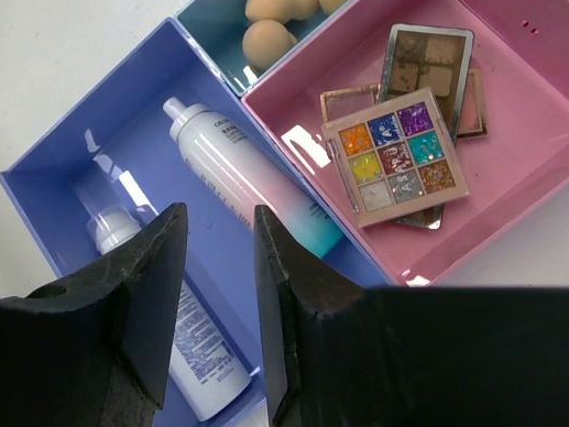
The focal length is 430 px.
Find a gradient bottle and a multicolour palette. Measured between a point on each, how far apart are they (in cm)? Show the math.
Gradient bottle: pixel (217, 151), depth ≈ 29.2 cm
Multicolour palette: pixel (393, 151), depth ≈ 27.0 cm
Offset in the image plane ≈ 11.1 cm
Depth offset = 29.2 - 27.0 = 2.2 cm
Distance = √(offset in the image plane² + depth offset²) = √(11.1² + 2.2²) = 11.3 cm
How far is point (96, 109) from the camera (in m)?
0.313
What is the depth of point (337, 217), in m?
0.240
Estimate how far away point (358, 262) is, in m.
0.298
